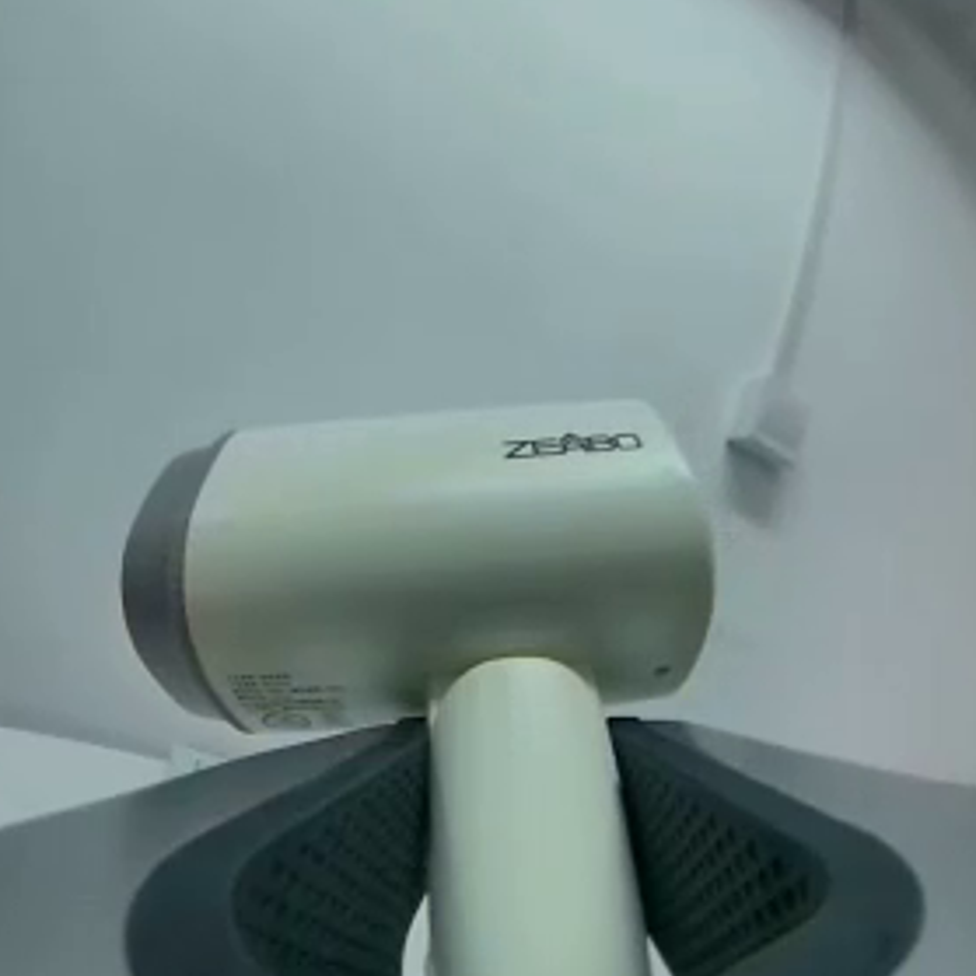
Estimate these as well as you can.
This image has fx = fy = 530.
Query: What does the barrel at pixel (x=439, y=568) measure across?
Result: It's about 0.055 m across.
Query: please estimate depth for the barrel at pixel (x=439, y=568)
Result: 0.091 m, roughly.
